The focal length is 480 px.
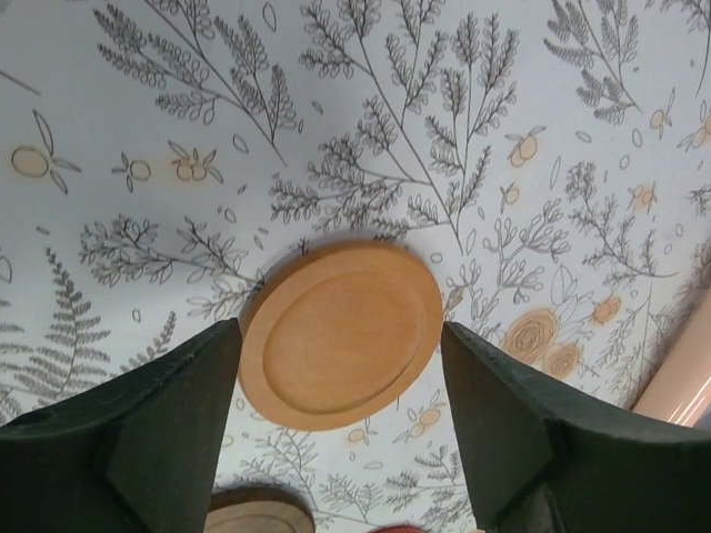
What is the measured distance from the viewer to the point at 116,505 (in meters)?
0.068

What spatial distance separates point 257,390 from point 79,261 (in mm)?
80

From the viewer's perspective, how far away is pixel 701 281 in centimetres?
30.0

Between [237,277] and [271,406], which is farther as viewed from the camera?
[271,406]

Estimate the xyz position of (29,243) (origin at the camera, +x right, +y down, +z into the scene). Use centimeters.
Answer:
(-9.5, -0.7, 13.5)

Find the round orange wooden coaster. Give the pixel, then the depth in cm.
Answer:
(342, 335), 19.2 cm

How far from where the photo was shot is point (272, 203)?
6.33 inches

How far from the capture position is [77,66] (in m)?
0.122

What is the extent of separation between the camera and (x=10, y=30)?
0.113 m

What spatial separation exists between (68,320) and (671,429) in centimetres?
16.0

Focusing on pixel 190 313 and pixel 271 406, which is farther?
pixel 271 406

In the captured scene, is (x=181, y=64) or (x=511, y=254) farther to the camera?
(x=511, y=254)

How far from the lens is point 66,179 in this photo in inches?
5.19

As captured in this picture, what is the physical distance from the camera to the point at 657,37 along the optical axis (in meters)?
0.196

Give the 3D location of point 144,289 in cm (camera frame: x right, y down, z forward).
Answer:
(-7.0, 0.8, 15.6)

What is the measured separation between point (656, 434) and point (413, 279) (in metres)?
0.132

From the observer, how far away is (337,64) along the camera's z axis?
0.149m

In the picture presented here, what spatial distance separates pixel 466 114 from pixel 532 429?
0.421 feet
